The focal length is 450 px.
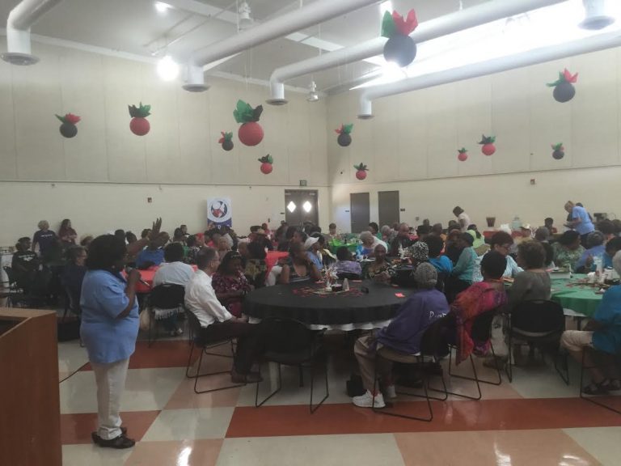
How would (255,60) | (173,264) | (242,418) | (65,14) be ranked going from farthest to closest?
(255,60) → (65,14) → (173,264) → (242,418)

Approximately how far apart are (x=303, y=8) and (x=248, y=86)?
275 inches

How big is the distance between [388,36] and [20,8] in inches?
241

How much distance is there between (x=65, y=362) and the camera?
15.8 feet

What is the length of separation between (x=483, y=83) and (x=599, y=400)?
10778 mm

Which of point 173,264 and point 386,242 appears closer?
point 173,264

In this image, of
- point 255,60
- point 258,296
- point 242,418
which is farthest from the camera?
point 255,60

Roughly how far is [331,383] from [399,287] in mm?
1178

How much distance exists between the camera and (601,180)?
428 inches

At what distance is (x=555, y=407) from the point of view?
3.42 meters

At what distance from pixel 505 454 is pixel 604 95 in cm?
1091

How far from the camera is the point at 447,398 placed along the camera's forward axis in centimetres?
363

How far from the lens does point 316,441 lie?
3031 millimetres

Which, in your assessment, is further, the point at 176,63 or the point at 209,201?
the point at 209,201

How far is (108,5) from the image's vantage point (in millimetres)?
8578

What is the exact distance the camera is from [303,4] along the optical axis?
891 cm

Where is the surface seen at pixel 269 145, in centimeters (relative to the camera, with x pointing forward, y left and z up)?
(1444, 132, 285)

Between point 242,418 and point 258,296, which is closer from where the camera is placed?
point 242,418

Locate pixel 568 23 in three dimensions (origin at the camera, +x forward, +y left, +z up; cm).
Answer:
(1024, -593, 483)

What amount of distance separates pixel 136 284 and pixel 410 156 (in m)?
12.2

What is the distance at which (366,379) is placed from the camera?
3518 mm

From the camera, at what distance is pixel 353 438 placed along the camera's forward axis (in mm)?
3041

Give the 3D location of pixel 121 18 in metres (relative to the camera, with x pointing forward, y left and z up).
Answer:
(9.23, 3.91, 4.45)
